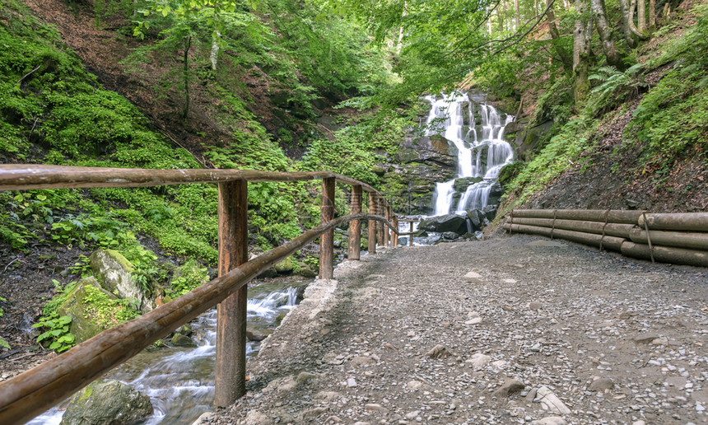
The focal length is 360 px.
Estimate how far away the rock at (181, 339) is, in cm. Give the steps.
Edge pixels: (170, 341), (195, 342)
Physical size ≈ 28.1 cm
Apparent size = √((195 - 170)² + (342 - 341)²) = 25 px
Depth = focal length × physical size / apparent size = 360 × 28.1 / 25 = 404.6 cm
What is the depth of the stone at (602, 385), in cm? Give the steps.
Edge pixels: (588, 387), (613, 381)
Physical size ≈ 12.1 cm
Apparent size = √((613 - 588)² + (387 - 381)²) = 26 px
Depth = focal length × physical size / apparent size = 360 × 12.1 / 26 = 167.5 cm
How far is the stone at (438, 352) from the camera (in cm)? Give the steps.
Edge pixels: (426, 354), (448, 350)
Physical size ≈ 13.7 cm
Apparent size = √((448 - 426)² + (354 - 350)²) = 22 px
Depth = focal length × physical size / apparent size = 360 × 13.7 / 22 = 224.2 cm
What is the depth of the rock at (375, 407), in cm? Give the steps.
Edge pixels: (365, 406), (388, 410)
Physical size ≈ 11.0 cm
Apparent size = √((388 - 365)² + (410 - 406)²) = 23 px
Depth = focal length × physical size / apparent size = 360 × 11.0 / 23 = 172.2 cm
